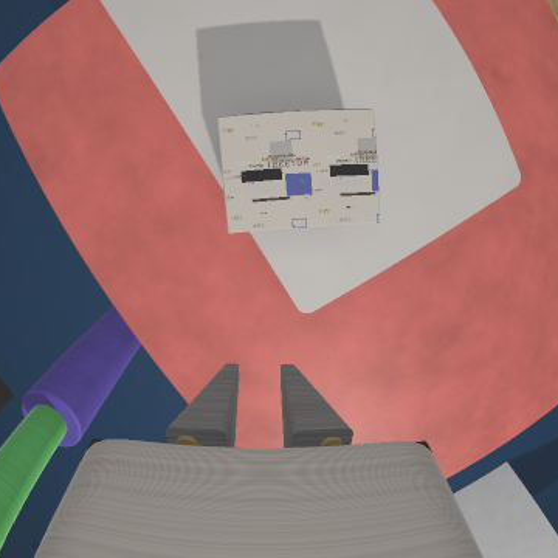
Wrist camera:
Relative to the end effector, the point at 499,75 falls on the right.
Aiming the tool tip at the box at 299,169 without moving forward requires three centimetres right and seven centimetres up.
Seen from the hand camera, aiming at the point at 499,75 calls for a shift up.
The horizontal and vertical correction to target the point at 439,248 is eighteen centimetres right and one centimetre up.
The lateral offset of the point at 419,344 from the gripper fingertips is seventeen centimetres right.
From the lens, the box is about twenty-two centimetres away.
